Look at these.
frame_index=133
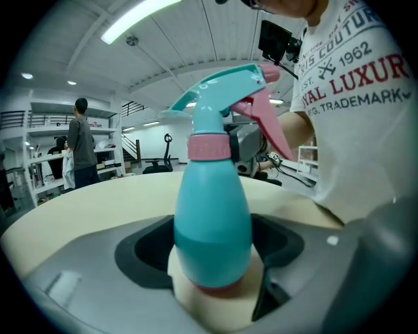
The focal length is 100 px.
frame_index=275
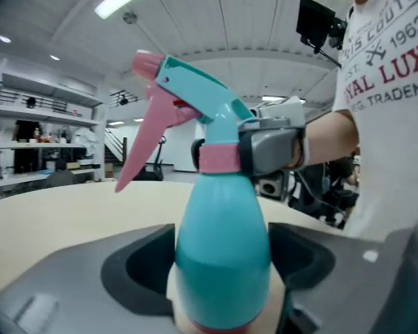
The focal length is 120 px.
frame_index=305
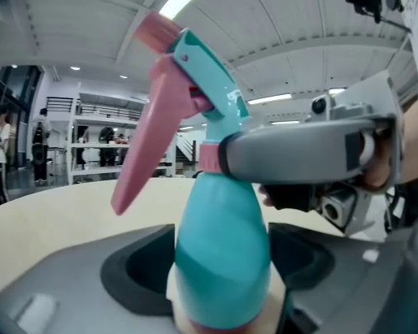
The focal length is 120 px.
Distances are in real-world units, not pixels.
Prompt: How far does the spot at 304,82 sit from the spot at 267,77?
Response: Around 3.3 feet

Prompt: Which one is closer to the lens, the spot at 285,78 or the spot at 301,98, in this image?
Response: The spot at 285,78

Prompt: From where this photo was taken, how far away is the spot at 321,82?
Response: Around 6.5 feet

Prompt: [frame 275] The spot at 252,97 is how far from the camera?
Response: Around 11.7 feet

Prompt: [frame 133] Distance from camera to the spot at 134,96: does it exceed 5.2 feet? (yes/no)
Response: Yes

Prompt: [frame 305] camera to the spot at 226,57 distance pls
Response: Around 6.4 feet

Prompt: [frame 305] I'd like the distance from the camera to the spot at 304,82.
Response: Around 7.2 feet

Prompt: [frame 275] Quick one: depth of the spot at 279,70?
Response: Around 6.8 feet

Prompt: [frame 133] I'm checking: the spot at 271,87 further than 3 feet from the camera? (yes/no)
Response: Yes

